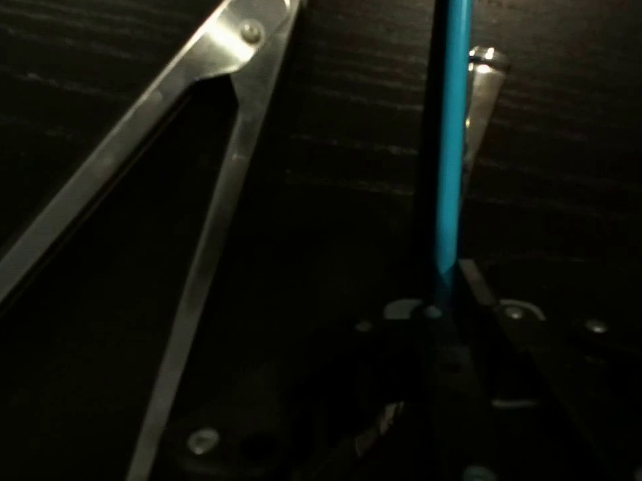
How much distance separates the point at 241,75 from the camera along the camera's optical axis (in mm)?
129

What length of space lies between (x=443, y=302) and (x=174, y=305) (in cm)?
9.1

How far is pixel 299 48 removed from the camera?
0.492 feet

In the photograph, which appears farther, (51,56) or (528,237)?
(528,237)

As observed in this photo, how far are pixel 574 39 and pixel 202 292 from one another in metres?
0.142

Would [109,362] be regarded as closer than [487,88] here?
No

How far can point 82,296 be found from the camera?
0.555 feet

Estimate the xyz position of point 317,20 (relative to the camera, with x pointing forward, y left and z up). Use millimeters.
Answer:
(148, 1, 66)

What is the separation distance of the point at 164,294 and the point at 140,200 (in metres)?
0.033

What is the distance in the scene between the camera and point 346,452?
0.114 meters

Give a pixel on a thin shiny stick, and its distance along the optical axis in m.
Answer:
[485, 94], 0.155 m

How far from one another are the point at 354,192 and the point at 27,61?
0.104 meters

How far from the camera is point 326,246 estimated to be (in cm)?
16.9

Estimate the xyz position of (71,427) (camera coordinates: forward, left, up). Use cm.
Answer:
(18.4, 9.0, -6.8)

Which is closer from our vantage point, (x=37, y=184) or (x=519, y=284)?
(x=37, y=184)

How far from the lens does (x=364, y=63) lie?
0.153m

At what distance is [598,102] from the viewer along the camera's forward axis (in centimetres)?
16.2

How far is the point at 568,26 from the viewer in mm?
154
